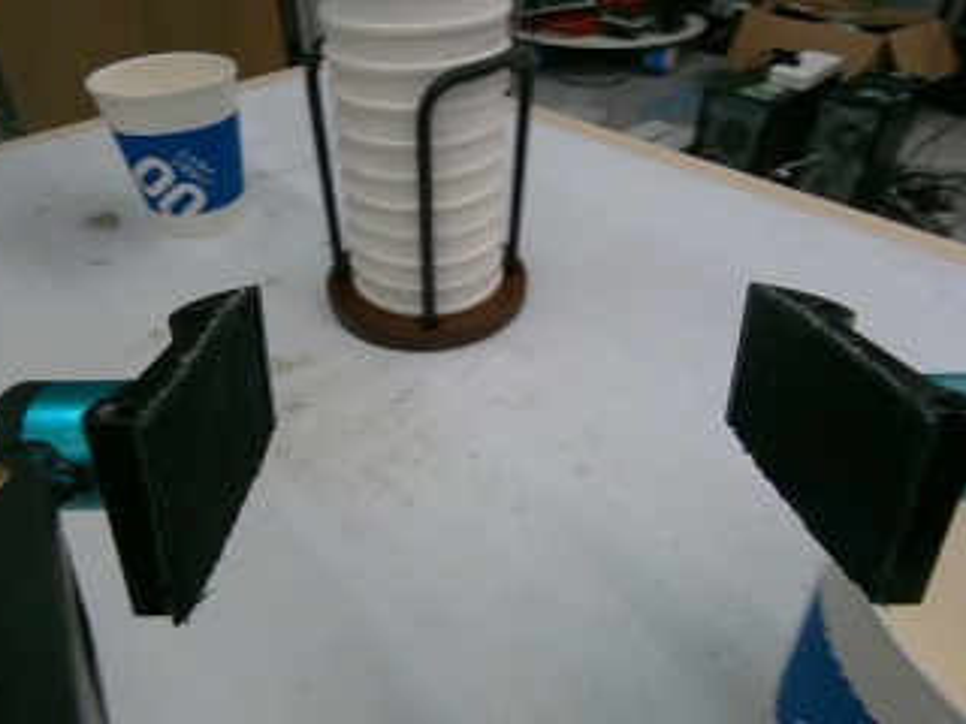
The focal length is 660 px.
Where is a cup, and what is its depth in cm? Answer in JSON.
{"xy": [164, 98], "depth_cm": 34.6}
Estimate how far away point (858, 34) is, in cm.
207.9
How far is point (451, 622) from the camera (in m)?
0.212
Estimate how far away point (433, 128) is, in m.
0.261
